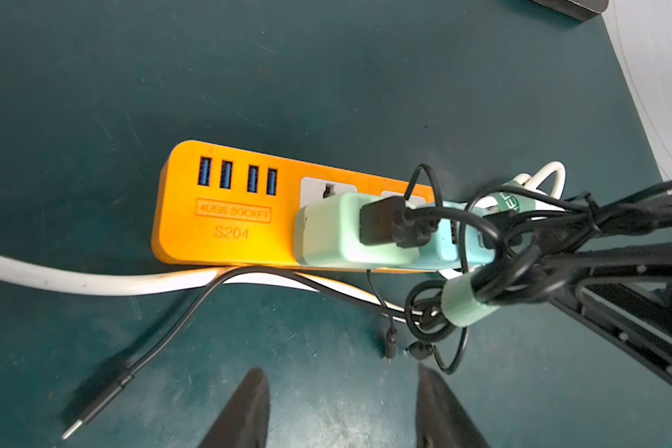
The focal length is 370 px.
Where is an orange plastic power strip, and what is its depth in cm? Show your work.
Pixel: (232, 197)
Edges: (267, 264), (287, 159)
Apparent size = sqrt((287 - 267)^2 + (264 - 159)^2) = 107 px
Physical size: about 4.6 cm
Distance from the camera = focal length * physical size / apparent size = 370 * 4.6 / 107 = 15.9 cm
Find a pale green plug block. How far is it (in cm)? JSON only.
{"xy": [328, 245], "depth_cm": 14.6}
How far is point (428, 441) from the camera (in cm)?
8.5
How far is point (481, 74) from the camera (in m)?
0.327
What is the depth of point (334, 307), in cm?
21.1
